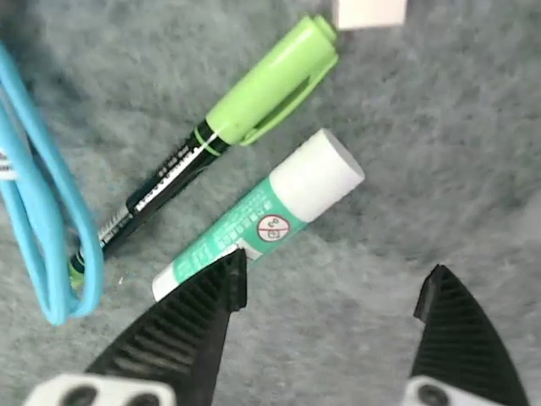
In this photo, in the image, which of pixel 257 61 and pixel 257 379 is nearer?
pixel 257 61

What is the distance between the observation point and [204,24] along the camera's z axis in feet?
0.36

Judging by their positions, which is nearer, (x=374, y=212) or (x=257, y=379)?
(x=374, y=212)

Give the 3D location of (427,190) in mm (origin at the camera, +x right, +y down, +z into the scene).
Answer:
(50, -4, 129)

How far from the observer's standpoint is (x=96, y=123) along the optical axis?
4.86 inches

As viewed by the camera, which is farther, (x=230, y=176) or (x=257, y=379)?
(x=257, y=379)

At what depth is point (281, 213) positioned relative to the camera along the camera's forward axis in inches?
4.53

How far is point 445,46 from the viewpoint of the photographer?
10.8cm

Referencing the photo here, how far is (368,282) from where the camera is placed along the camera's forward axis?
14.8 cm

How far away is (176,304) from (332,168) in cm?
5.7

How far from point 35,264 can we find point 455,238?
15.0 centimetres

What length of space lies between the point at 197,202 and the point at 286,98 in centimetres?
4.9

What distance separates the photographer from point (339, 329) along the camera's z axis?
0.526ft

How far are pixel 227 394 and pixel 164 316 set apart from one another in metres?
0.11

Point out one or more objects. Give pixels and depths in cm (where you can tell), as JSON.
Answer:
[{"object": "white-and-green glue stick", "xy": [263, 227], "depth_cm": 11.7}, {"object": "green-capped marker", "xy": [221, 127], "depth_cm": 11.1}, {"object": "pale eraser", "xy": [369, 11]}]

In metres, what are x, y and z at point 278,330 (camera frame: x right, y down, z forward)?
(0.000, 0.054, 0.162)

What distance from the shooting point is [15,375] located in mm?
186

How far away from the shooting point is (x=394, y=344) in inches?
6.42
